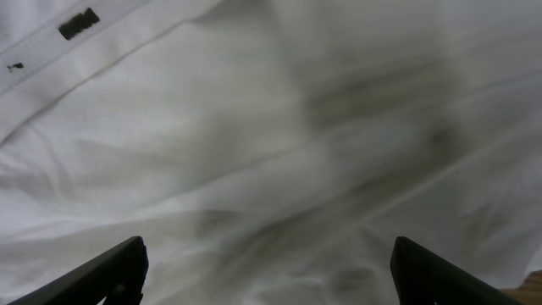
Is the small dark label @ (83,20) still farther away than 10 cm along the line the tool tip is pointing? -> No.
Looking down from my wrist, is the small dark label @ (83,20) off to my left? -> Yes.
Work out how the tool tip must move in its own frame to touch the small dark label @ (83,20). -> 6.8 cm left, 7.2 cm up, 4.0 cm forward.
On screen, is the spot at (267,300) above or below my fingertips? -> Below.
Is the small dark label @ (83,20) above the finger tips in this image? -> Yes.
